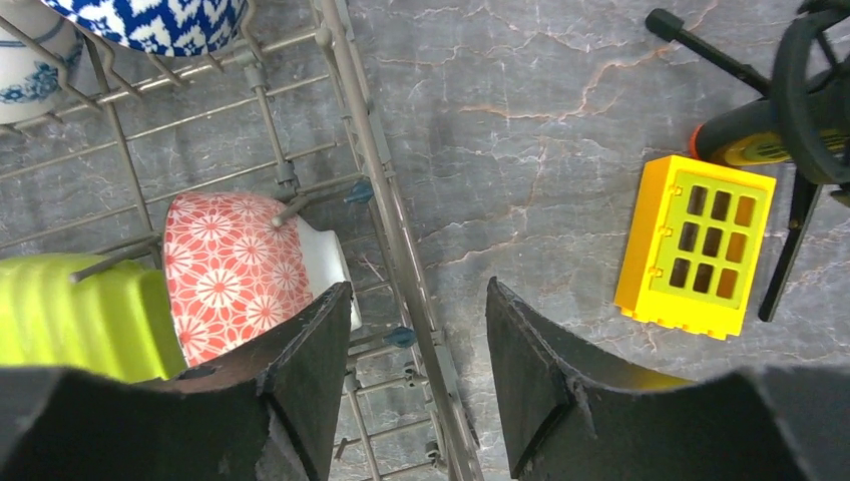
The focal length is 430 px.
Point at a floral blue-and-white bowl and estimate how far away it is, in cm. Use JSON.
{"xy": [163, 27], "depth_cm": 17.8}
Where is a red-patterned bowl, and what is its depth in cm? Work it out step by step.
Pixel: (249, 270)
Edges: (168, 287), (313, 229)
Size in pixels = sqrt((313 - 168)^2 + (287 - 229)^2) = 156 px
Actual size: about 6.0 cm
Distance = focal length * actual size / size in pixels = 430 * 6.0 / 156 = 16.5 cm
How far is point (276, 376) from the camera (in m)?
0.072
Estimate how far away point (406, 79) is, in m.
0.287
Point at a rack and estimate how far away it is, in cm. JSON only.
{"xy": [175, 77], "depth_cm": 28.2}
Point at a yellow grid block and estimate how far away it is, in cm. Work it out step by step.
Pixel: (704, 200)
Edges: (675, 327), (712, 165)
Size in pixels = sqrt((712 - 675)^2 + (327 - 165)^2) = 166 px
Actual size: about 9.8 cm
Distance = focal length * actual size / size in pixels = 430 * 9.8 / 166 = 25.4 cm
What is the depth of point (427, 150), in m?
0.287
